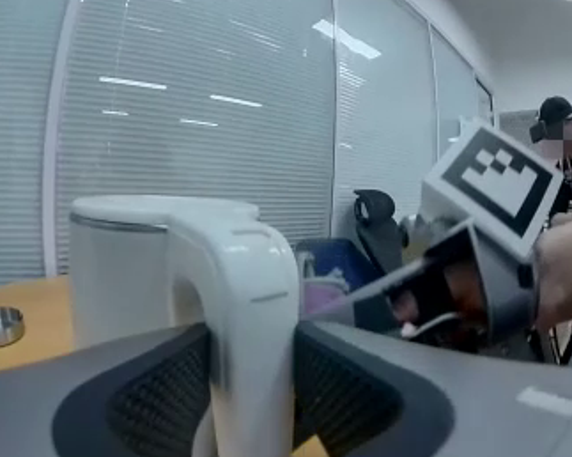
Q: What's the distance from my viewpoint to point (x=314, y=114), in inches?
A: 43.0 in
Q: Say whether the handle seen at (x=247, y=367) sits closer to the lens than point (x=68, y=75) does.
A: yep
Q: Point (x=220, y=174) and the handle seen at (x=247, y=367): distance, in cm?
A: 86.2 cm
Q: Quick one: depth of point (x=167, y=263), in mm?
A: 125 mm
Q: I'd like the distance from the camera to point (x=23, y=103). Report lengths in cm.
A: 49.1 cm
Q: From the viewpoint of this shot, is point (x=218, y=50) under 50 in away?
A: yep
